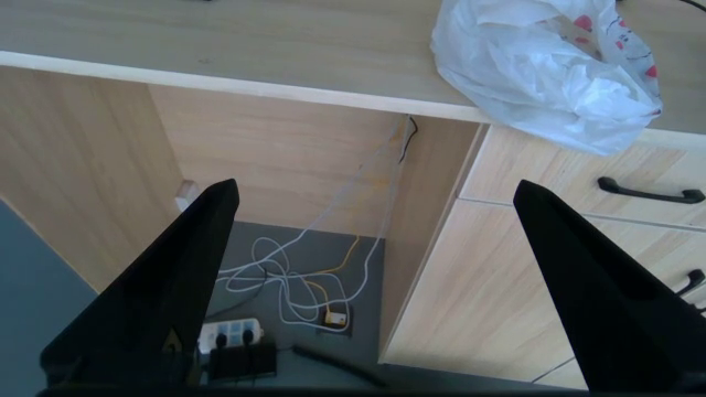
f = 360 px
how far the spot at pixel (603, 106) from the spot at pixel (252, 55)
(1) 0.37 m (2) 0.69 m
1

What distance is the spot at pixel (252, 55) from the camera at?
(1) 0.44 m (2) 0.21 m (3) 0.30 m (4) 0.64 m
1

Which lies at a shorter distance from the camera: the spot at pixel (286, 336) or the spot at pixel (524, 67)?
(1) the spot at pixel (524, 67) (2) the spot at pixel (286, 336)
1

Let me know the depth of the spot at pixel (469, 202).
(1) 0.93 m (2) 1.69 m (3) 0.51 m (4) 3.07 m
3

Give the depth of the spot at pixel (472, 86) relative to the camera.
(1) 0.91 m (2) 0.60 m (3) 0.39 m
3

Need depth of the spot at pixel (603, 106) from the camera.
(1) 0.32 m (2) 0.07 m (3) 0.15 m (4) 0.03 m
1

